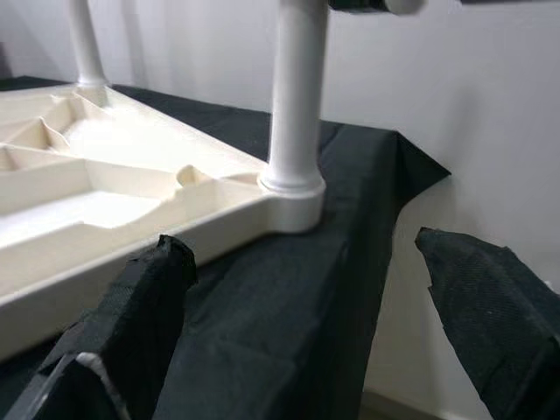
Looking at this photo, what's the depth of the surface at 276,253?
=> 28.1 cm
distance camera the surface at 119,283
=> 7.3 cm
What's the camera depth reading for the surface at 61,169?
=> 33.0 cm
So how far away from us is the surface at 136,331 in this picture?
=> 6.8 cm
